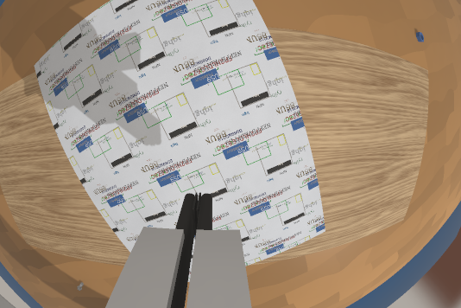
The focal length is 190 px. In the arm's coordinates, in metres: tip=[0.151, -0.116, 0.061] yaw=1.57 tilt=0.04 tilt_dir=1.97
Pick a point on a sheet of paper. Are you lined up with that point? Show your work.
Sheet of paper: at (184, 121)
Going straight down, the gripper lands at: (202, 172)
Offset right in the picture: about -0.013 m
Offset up in the picture: about 0.042 m
Picture right, in the arm's axes = (cos(yaw), sin(yaw)) = (cos(1.57), sin(1.57)) = (0.001, 1.000)
Picture up, in the arm's axes = (-sin(yaw), cos(yaw)) = (-1.000, 0.001)
Move = offset right * picture right + offset up * picture up = -0.013 * (0.001, 1.000) + 0.042 * (-1.000, 0.001) = (-0.042, -0.013) m
Goal = tip + move = (0.151, -0.116) + (-0.042, -0.013) = (0.109, -0.129) m
Length of the move = sqrt((-0.042)^2 + (-0.013)^2) = 0.044 m
Lined up (within 0.02 m)? 0.044 >= 0.02, so no
